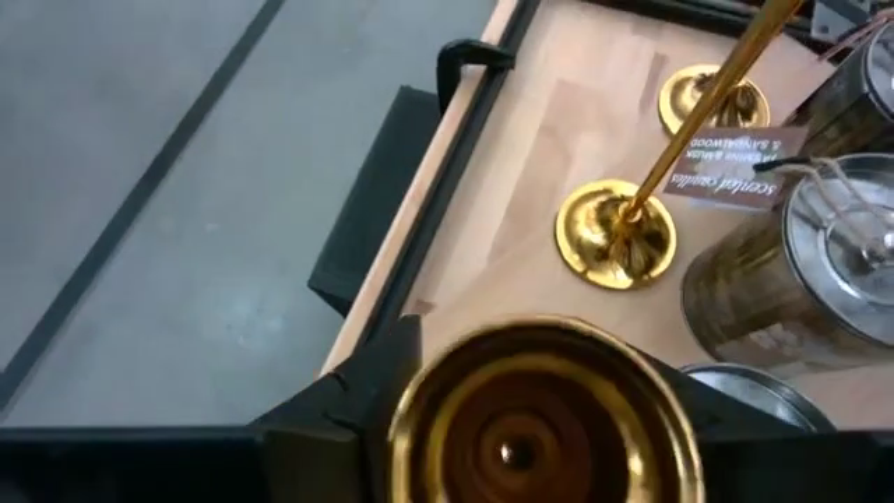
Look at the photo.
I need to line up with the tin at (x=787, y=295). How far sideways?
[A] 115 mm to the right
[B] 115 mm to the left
[A] 115 mm to the right
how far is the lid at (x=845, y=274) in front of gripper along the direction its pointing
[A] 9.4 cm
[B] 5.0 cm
[B] 5.0 cm
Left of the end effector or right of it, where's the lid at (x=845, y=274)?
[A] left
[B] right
[B] right
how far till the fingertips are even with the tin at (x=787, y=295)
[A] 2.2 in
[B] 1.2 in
[A] 2.2 in
